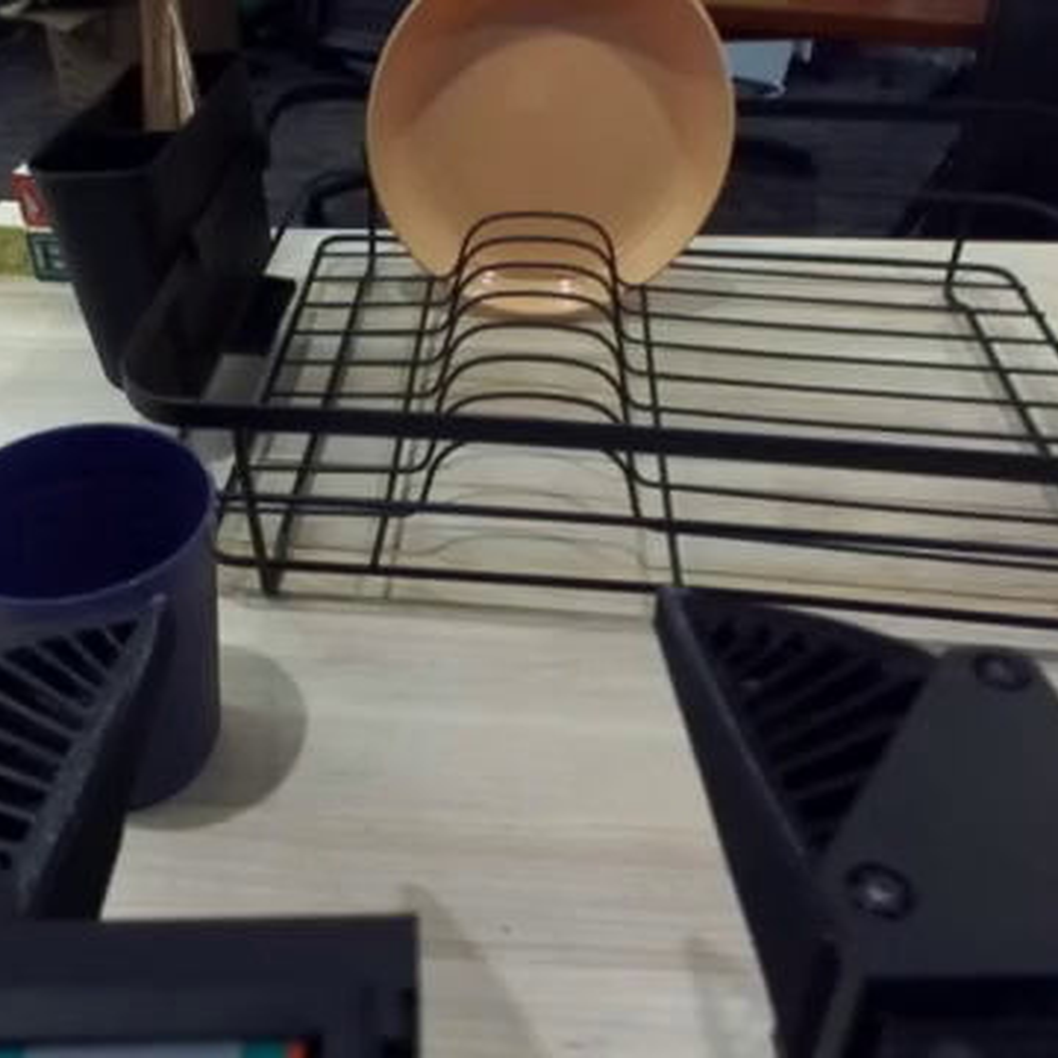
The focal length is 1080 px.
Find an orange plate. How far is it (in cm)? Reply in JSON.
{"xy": [548, 101], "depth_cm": 52.6}
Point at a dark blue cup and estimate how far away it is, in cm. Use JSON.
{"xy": [72, 518], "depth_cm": 32.6}
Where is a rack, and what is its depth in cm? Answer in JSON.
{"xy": [612, 480], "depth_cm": 45.8}
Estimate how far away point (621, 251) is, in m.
0.55
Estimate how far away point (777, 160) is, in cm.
284.9
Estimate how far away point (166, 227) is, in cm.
40.0
